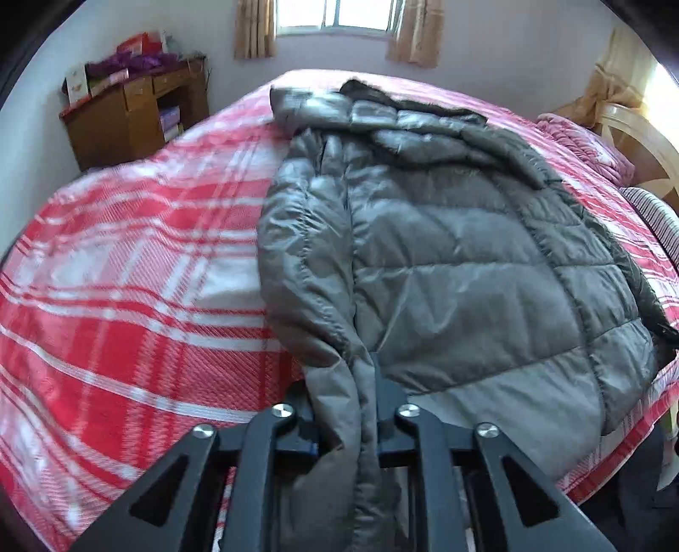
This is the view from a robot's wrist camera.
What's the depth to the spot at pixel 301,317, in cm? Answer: Around 10 cm
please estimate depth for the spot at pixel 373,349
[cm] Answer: Around 12 cm
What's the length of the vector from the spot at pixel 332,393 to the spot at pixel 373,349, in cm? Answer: Around 4 cm
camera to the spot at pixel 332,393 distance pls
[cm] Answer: Around 9 cm
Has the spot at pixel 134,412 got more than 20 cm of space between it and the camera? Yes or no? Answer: No
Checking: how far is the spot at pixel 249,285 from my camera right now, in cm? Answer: Around 15 cm
